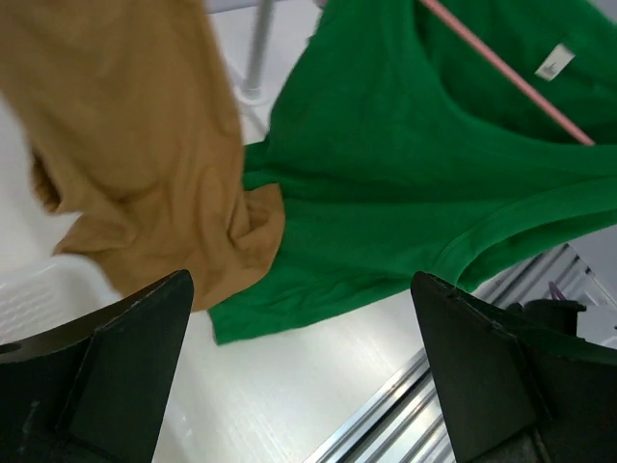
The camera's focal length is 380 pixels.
For the fingertips to be even with the small white label seen at (560, 57), the arm must advance 15.5 centimetres.
For the fingertips to be even with the white perforated plastic basket seen at (56, 289), the arm must advance 11.5 centimetres.
The sideways correction needed to align the end effector with the small white label seen at (560, 57) is 15.8 centimetres to the right.
The TCP must translate sideways to align with the white perforated plastic basket seen at (56, 289), by 25.2 centimetres to the left.
